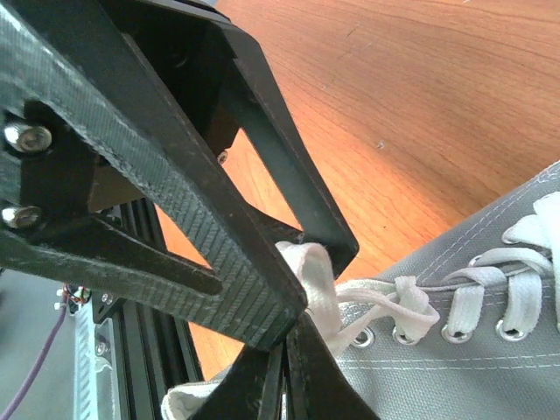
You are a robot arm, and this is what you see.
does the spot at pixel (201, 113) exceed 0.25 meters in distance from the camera no
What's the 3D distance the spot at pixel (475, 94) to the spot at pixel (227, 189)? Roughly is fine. 0.20 meters
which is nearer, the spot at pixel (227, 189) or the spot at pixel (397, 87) the spot at pixel (227, 189)
